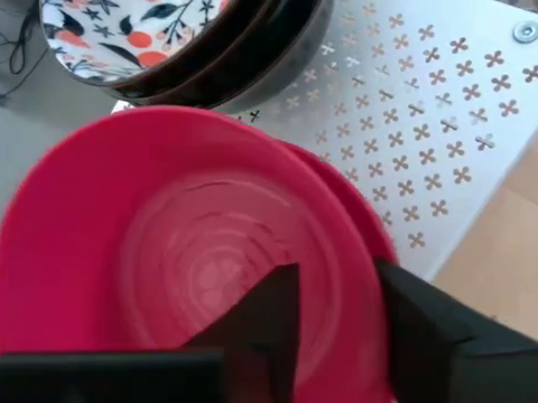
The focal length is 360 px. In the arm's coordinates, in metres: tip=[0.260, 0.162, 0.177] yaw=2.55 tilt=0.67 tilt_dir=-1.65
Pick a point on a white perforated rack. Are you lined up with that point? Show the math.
White perforated rack: at (439, 133)
Spot straight below the gripper: (329, 268)
Gap right in the image ≈ 0.036 m
Gap up in the image ≈ 0.056 m
Image right, in the arm's axes = (cos(yaw), sin(yaw)) = (cos(2.55), sin(2.55)) = (-0.830, 0.558)
Image up, in the arm's axes = (-sin(yaw), cos(yaw)) = (-0.558, -0.830)
Move = gap right · image right + gap up · image up = 0.036 · (-0.830, 0.558) + 0.056 · (-0.558, -0.830) = (-0.061, -0.026) m
Target = tip + move = (0.260, 0.162) + (-0.061, -0.026) = (0.199, 0.136) m
Length of the move = √((-0.061)² + (-0.026)²) = 0.066 m
Lined up (within 0.02 m)? 0.066 ≥ 0.02, so no
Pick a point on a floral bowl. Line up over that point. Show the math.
Floral bowl: at (126, 33)
Spot straight below the gripper: (329, 268)
Gap right in the image ≈ -0.091 m
Gap up in the image ≈ 0.106 m
Image right, in the arm's axes = (cos(yaw), sin(yaw)) = (cos(2.55), sin(2.55)) = (-0.830, 0.558)
Image up, in the arm's axes = (-sin(yaw), cos(yaw)) = (-0.558, -0.830)
Move = gap right · image right + gap up · image up = -0.091 · (-0.830, 0.558) + 0.106 · (-0.558, -0.830) = (0.016, -0.139) m
Target = tip + move = (0.260, 0.162) + (0.016, -0.139) = (0.276, 0.023) m
Length of the move = √(0.016² + (-0.139)²) = 0.140 m
Lined up before moving (within 0.02 m)? 0.140 ≥ 0.02, so no
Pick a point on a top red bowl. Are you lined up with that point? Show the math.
Top red bowl: at (158, 269)
Spot straight below the gripper: (329, 268)
Gap right in the image ≈ -0.057 m
Gap up in the image ≈ 0.000 m
Image right, in the arm's axes = (cos(yaw), sin(yaw)) = (cos(2.55), sin(2.55)) = (-0.830, 0.558)
Image up, in the arm's axes = (-sin(yaw), cos(yaw)) = (-0.558, -0.830)
Move = gap right · image right + gap up · image up = -0.057 · (-0.830, 0.558) + 0.000 · (-0.558, -0.830) = (0.047, -0.032) m
Target = tip + move = (0.260, 0.162) + (0.047, -0.032) = (0.307, 0.130) m
Length of the move = √(0.047² + (-0.032)²) = 0.057 m
Lined up (within 0.02 m)? 0.057 ≥ 0.02, so no
